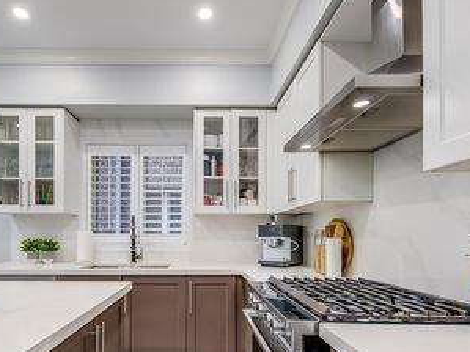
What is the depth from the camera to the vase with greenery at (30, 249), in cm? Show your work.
Opposite edges: (29, 236), (29, 262)
True span across the view: about 23.3 cm
Apparent span = 262 - 236 = 26 px
Focal length: about 400 px
Distance = focal length * true span / apparent span = 400 * 23.3 / 26 = 358.5 cm
